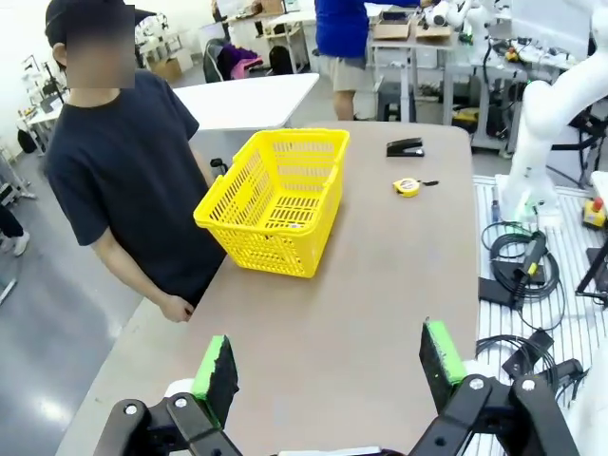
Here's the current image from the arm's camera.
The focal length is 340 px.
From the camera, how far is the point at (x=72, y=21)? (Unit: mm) Roughly 423 millimetres from the viewpoint.
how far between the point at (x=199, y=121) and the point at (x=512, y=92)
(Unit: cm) Straight line: 229.4 centimetres.
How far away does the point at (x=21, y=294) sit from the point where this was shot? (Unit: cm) The point at (x=21, y=294) sits about 207.5 centimetres away.
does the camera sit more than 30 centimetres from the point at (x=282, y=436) Yes.
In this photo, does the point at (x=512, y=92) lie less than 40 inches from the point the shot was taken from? No.
